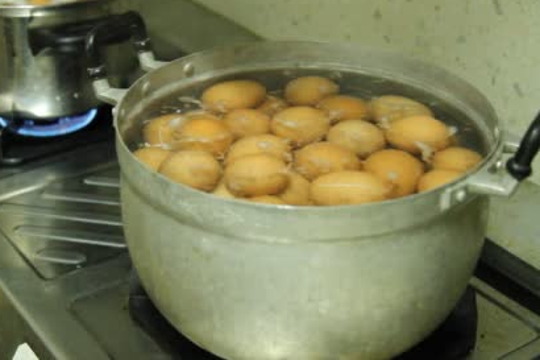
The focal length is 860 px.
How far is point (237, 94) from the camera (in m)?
0.86
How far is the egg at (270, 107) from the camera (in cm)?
86.5
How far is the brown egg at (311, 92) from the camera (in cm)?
87.0
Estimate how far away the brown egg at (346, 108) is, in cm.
84.0
